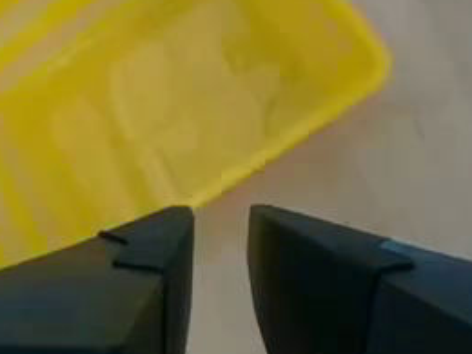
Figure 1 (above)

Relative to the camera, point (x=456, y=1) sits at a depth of 0.242 metres.
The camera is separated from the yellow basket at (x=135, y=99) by 0.267 metres.
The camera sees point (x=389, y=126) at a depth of 0.243 metres.
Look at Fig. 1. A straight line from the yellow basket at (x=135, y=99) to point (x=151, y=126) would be 0.016 metres long.
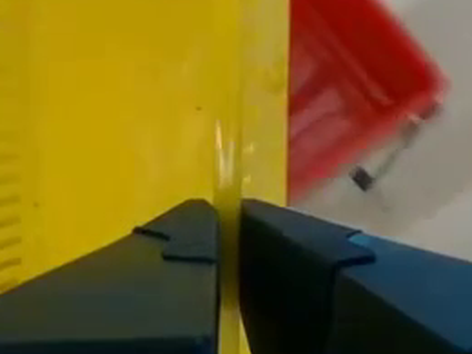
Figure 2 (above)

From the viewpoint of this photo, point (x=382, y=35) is 0.280 metres away.
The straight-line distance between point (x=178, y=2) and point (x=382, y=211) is 0.329 metres.
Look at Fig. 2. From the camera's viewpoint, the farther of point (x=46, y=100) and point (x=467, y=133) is point (x=467, y=133).
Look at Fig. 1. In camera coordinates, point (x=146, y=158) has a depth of 0.263 metres.
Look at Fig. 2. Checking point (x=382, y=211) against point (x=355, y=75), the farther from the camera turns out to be point (x=382, y=211).
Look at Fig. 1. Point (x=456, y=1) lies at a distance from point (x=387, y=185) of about 0.080 metres.
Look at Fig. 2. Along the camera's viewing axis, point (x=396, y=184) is 0.467 metres out.
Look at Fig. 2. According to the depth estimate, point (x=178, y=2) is 0.168 metres from the camera.
